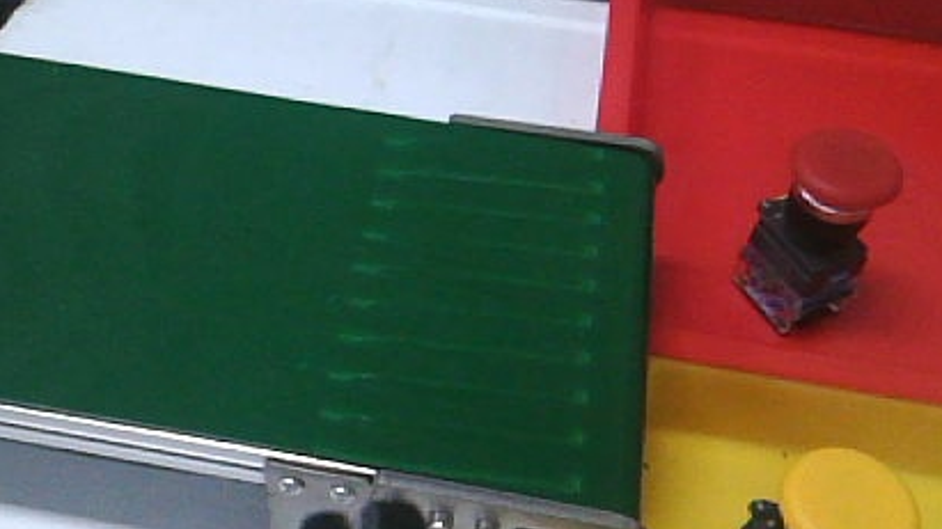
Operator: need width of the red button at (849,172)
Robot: Somewhere near 0.036 metres.
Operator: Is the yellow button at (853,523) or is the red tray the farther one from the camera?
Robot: It would be the red tray.
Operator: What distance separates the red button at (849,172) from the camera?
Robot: Maybe 0.392 metres.
